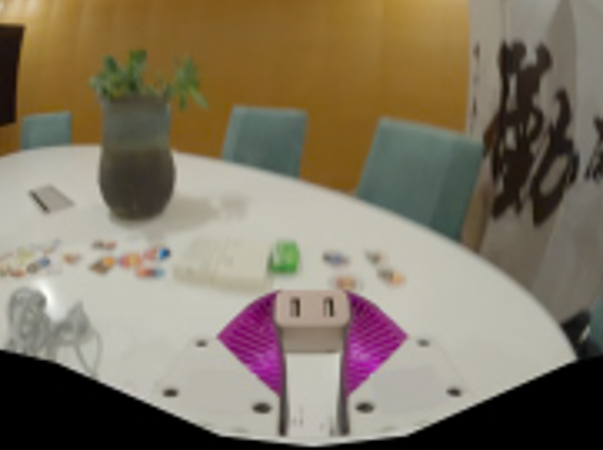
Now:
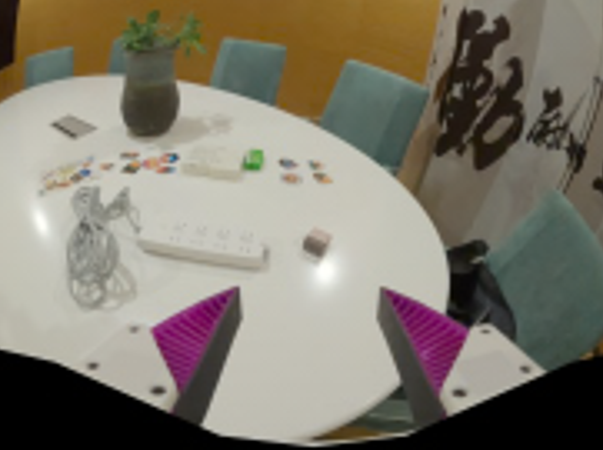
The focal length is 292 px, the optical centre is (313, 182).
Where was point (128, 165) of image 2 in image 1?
[99, 259]
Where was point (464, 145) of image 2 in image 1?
[522, 200]
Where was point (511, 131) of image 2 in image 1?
[567, 174]
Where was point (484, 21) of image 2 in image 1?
[526, 52]
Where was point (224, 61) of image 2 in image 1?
[237, 133]
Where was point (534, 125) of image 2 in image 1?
[591, 160]
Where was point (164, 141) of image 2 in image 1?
[154, 228]
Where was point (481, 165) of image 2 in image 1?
[539, 219]
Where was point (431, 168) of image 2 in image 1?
[488, 234]
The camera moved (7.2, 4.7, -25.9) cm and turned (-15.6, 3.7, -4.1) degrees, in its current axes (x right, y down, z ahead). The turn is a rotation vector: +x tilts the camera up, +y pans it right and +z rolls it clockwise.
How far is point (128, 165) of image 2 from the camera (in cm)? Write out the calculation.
In image 1: (99, 259)
Lens distortion: too large to triangulate
Depth by eye ≈ 66.1 cm
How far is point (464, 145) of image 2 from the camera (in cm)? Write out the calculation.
In image 1: (522, 200)
Lens distortion: too large to triangulate
Depth by eye ≈ 130.6 cm
